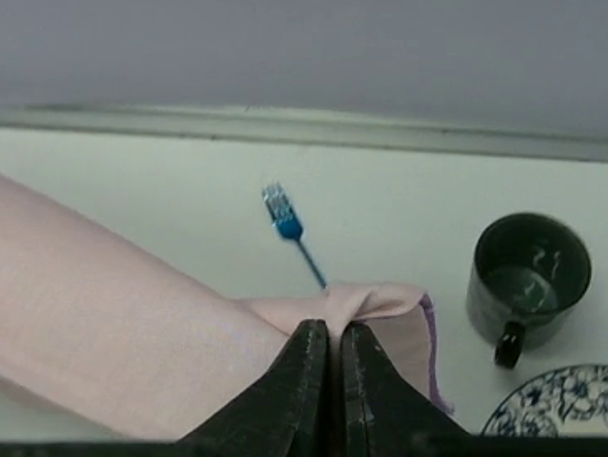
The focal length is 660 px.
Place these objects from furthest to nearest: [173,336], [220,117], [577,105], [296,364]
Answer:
[220,117] → [577,105] → [173,336] → [296,364]

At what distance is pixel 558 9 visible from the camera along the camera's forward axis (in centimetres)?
54.6

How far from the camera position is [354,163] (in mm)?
669

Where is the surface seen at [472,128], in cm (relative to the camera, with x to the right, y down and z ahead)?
(17.7, -10.4, 68.0)

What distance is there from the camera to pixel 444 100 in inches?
26.01

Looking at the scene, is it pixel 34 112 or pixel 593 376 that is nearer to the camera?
pixel 593 376

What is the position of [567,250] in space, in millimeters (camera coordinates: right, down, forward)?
(210, 17, 510)

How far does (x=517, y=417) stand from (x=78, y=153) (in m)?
0.508

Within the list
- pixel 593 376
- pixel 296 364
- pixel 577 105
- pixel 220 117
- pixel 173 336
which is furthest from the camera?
pixel 220 117

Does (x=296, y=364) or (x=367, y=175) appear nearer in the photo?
(x=296, y=364)

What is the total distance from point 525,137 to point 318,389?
2.046ft

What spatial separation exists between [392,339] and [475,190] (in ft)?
1.704

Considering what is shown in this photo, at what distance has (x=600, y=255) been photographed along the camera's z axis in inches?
23.14

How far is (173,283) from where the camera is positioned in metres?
0.150

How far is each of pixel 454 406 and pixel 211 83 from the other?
0.402 metres

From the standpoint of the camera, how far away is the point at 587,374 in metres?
0.515

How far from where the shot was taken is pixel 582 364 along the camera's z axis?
525 millimetres

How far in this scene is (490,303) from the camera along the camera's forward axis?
0.491m

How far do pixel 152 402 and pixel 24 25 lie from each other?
1.999ft

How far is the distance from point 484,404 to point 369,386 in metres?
0.462

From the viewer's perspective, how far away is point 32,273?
149 millimetres

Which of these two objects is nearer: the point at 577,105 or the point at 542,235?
the point at 542,235

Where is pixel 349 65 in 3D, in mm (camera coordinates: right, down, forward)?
(45, -158, 639)
